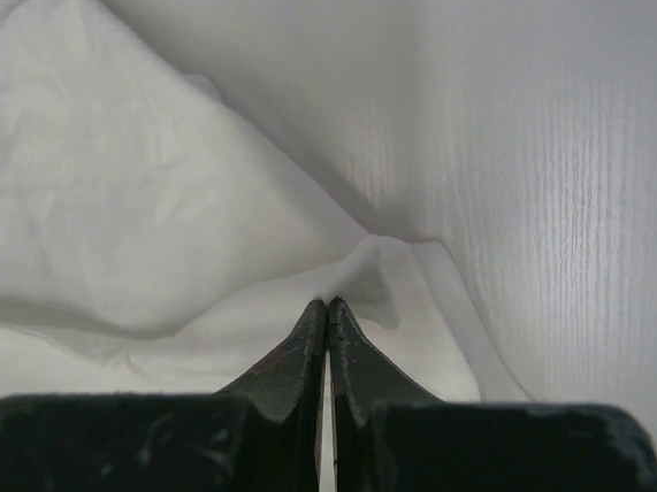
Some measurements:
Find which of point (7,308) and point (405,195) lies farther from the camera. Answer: Point (7,308) sits farther back.
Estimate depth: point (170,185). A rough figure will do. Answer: Its depth is about 27 cm.
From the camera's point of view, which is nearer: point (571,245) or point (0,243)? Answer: Point (571,245) is the nearer one.
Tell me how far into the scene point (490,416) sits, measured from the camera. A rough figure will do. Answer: Maybe 3 cm.
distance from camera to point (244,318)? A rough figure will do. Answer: Around 26 cm.
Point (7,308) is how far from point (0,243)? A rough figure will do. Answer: 5 cm
